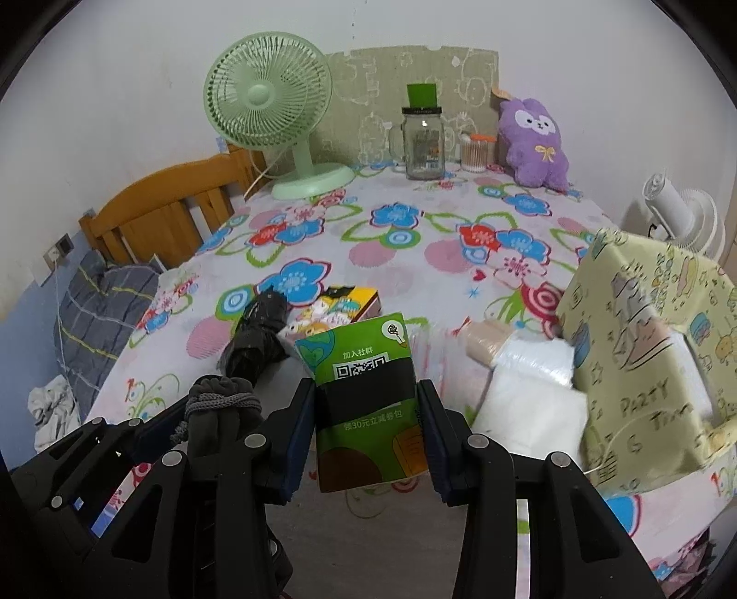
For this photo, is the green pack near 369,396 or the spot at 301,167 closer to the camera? green pack near 369,396
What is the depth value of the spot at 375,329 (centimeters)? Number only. 12.3
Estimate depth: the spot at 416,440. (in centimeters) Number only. 10.0
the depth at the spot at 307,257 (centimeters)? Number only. 33.1
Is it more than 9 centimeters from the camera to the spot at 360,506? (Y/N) Y
